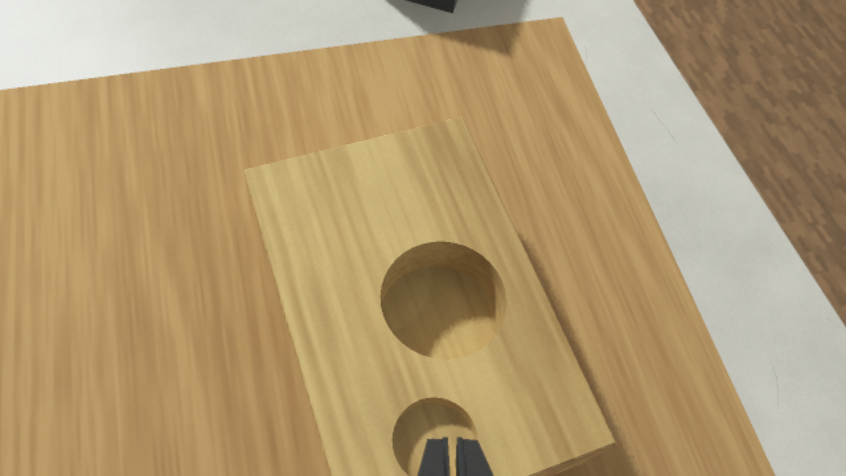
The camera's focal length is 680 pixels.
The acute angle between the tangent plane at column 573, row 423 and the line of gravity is 90°.
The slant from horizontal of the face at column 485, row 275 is 90°.
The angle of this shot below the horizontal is 62°.
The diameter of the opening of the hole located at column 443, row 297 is 41 millimeters.
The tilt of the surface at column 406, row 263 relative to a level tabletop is 90°.
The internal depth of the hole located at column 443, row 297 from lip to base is 20 millimeters.
